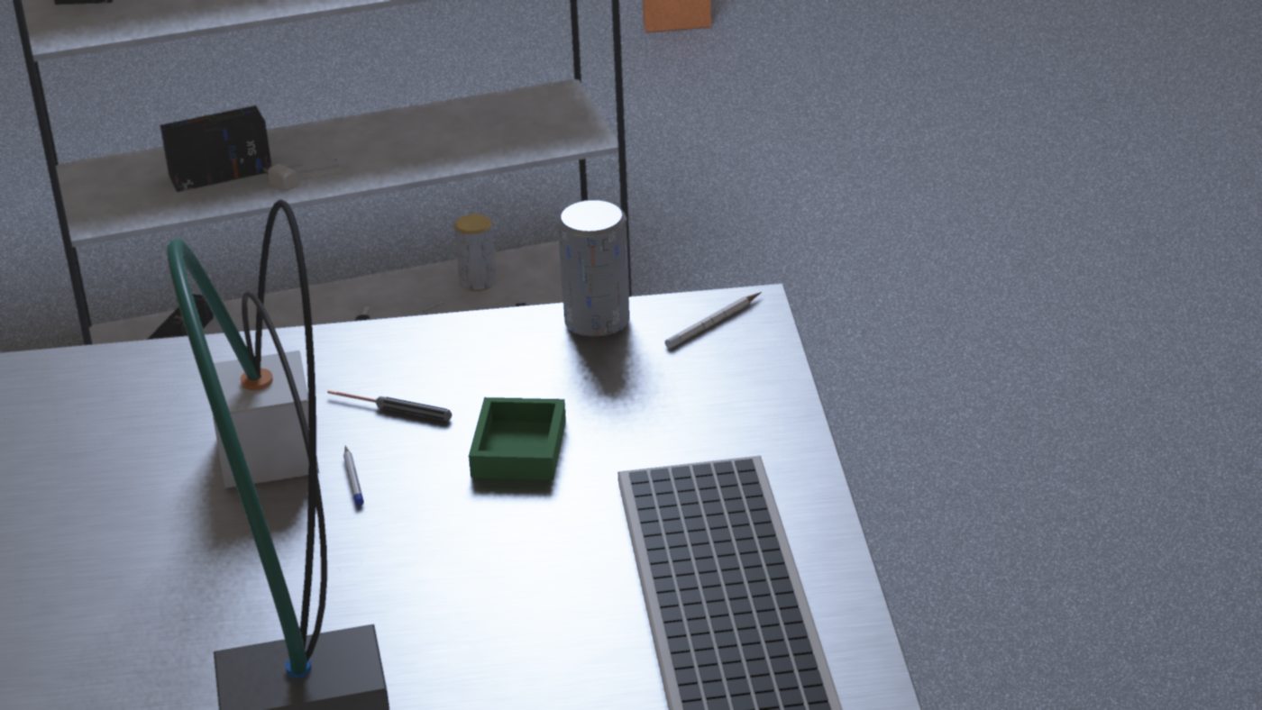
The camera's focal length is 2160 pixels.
For this image, is the camera closer to the screwdriver seen at column 403, row 406 or not, when compared with the spot at column 554, row 216? True or false?

true

For this image, is the camera closer to the pencil seen at column 709, row 321 or not, when compared with the keyboard seen at column 723, row 589? True or false?

false

For this image, is the camera closer to the spot at column 1026, row 87 or not, when compared with the pen seen at column 353, row 477? True or false?

false

